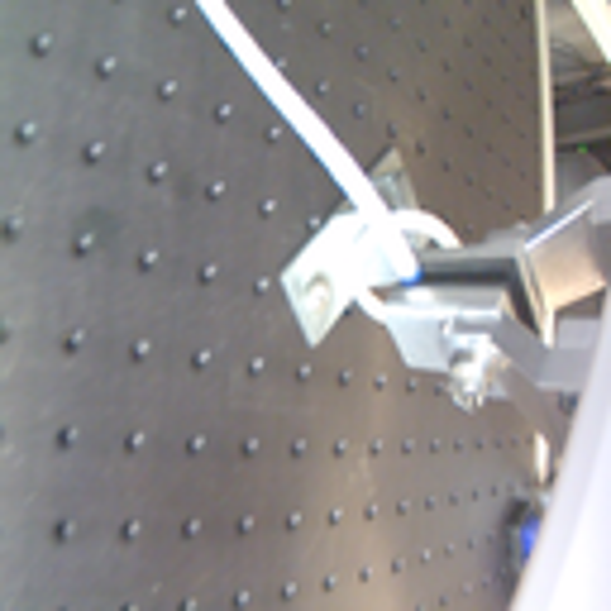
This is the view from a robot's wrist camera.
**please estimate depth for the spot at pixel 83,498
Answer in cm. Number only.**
15.5

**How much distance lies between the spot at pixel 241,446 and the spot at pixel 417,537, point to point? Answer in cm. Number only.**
12.3

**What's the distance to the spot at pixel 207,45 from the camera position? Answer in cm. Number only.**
18.7

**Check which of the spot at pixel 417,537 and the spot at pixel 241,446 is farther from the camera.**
spot at pixel 417,537

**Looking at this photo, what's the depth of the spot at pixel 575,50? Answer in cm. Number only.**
175.6

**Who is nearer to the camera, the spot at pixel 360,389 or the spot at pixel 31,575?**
spot at pixel 31,575

